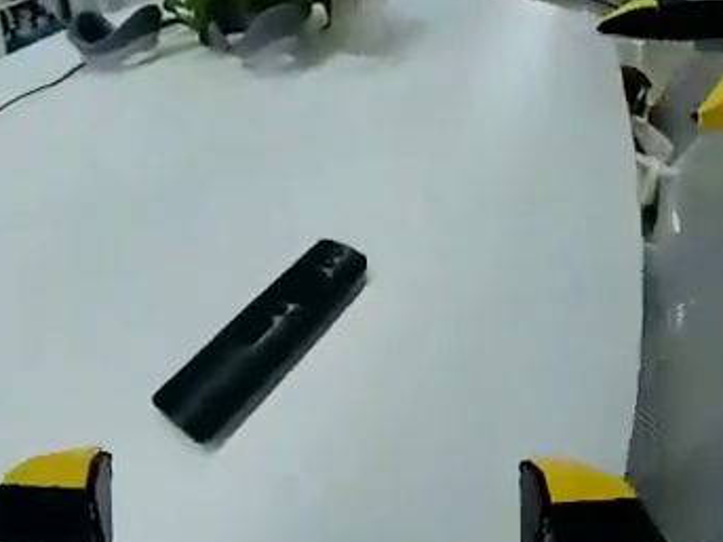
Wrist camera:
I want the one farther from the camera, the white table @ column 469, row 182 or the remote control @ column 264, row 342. That's the white table.
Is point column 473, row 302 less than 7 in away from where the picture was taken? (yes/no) no
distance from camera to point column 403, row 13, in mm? It's 802 mm away.
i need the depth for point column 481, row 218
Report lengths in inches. Estimated at 13.2 in.
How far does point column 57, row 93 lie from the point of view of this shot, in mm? It's about 480 mm away.
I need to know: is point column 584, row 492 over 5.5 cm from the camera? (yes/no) yes
